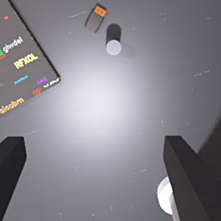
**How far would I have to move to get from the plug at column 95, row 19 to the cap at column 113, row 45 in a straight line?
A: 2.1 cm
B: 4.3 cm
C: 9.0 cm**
B

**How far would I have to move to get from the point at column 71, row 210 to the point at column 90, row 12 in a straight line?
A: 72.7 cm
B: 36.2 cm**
B

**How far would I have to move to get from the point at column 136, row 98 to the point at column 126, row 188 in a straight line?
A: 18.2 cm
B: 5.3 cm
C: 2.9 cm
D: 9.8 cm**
A

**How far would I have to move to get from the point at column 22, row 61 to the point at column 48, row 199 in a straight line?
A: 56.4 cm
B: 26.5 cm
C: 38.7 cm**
B

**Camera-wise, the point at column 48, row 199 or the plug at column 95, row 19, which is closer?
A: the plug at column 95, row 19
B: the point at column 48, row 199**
A

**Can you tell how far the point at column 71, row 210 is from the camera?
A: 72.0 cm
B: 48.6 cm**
B

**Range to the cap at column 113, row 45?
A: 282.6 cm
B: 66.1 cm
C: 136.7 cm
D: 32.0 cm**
D

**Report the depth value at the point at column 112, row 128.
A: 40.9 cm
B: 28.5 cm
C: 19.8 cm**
A

